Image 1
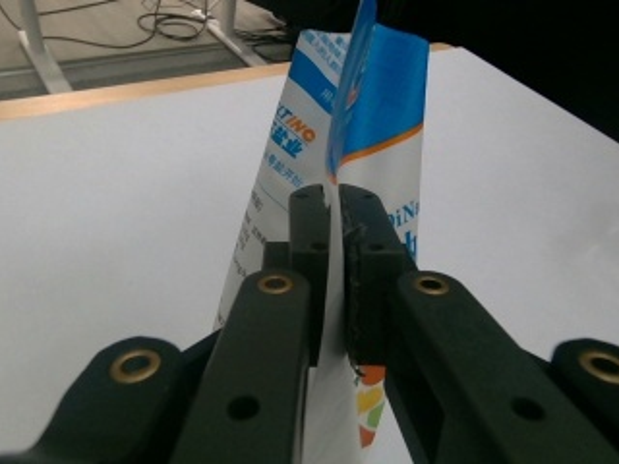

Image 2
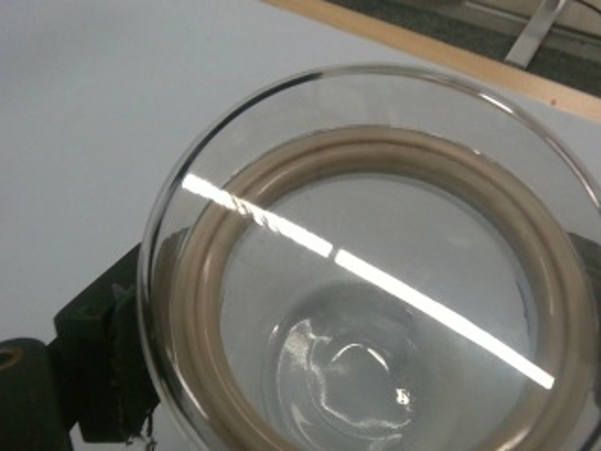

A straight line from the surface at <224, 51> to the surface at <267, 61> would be 3.1 cm long.
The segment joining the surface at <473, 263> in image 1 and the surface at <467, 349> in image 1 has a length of 23.5 cm.
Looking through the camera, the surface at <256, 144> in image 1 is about 31.2 cm away.
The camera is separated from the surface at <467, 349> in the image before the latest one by 6.2 cm.
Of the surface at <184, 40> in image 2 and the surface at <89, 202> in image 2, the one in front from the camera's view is the surface at <89, 202> in image 2.
